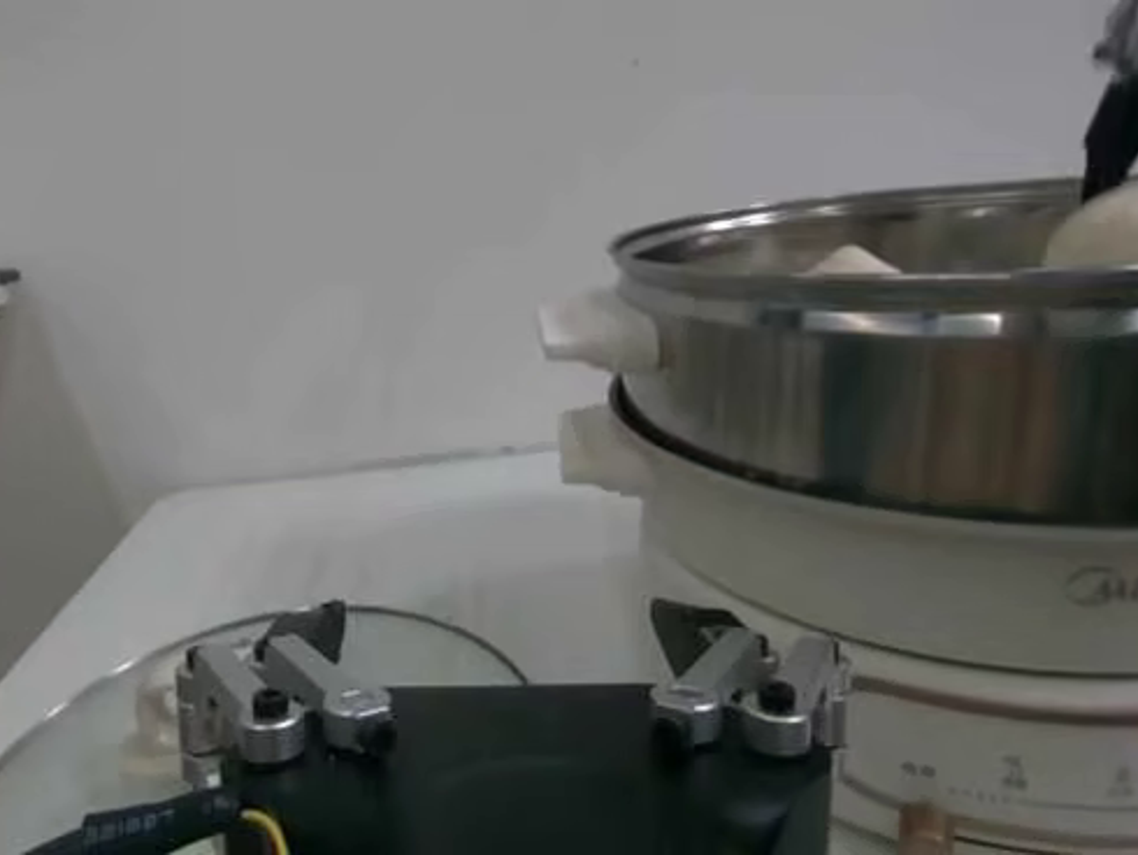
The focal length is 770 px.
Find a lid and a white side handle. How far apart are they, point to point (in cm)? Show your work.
Lid: pixel (94, 760), depth ~ 38.6 cm
White side handle: pixel (600, 333), depth ~ 31.2 cm
Difference across the image ~ 32.0 cm
Depth difference = 38.6 - 31.2 = 7.4 cm
Straight-line distance = sqrt(difference across the image**2 + depth difference**2) = sqrt(32.0**2 + 7.4**2) = 32.8 cm
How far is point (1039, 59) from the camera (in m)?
0.605
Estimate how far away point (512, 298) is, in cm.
67.1
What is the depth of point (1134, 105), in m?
0.321
